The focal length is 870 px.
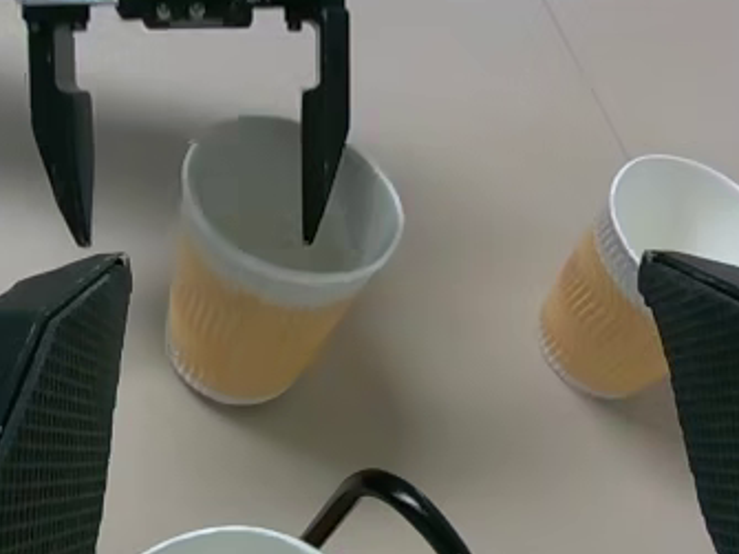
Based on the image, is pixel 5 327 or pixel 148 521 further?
pixel 148 521

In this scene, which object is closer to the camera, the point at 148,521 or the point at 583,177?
the point at 148,521

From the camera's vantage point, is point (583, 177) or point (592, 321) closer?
point (592, 321)

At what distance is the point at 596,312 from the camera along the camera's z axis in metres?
0.352

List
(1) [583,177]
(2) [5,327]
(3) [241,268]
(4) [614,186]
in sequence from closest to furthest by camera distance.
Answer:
(2) [5,327], (3) [241,268], (4) [614,186], (1) [583,177]

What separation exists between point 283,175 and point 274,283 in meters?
0.052

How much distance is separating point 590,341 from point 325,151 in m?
0.154

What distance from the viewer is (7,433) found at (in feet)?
0.213

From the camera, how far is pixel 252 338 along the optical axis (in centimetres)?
28.9

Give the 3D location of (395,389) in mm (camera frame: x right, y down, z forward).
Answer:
(10, 44, 359)

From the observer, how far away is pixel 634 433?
1.275 feet

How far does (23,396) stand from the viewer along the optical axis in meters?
0.068

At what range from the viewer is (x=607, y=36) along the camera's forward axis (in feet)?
1.770

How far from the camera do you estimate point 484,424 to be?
1.197 feet

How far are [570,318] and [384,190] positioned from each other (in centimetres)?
11.6

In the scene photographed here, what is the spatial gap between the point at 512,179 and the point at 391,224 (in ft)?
0.562

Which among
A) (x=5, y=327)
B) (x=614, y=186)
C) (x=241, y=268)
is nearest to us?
(x=5, y=327)

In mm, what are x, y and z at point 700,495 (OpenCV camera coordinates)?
(35, 23, 99)

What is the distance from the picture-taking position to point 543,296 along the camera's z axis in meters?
0.409

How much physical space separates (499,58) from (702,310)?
42.2cm

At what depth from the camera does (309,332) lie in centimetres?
29.4

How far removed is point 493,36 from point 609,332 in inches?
8.66

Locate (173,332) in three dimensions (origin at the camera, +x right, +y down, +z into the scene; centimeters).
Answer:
(-7.2, 2.0, 32.1)
